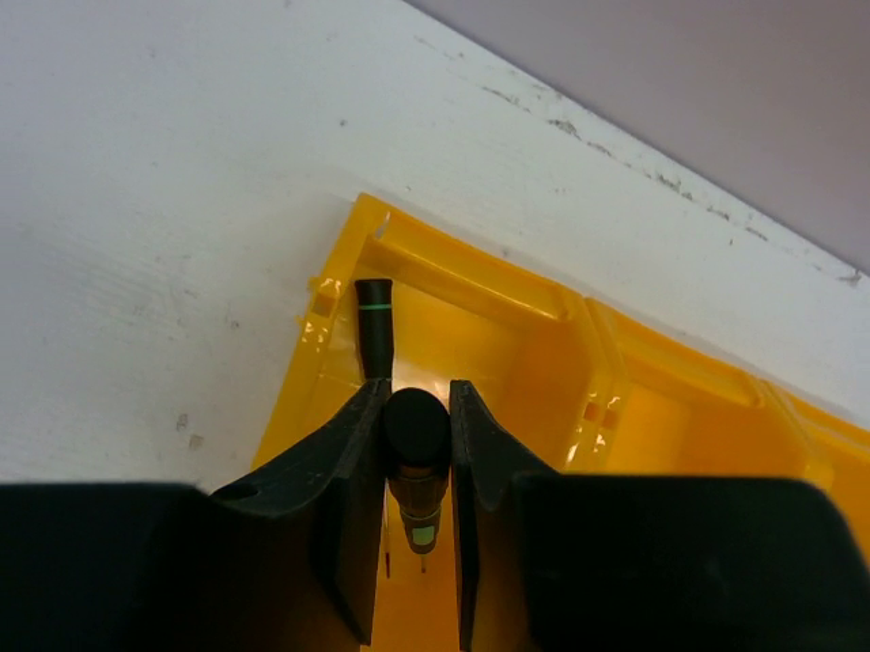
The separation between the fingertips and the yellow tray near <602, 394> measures 9.4 centimetres.
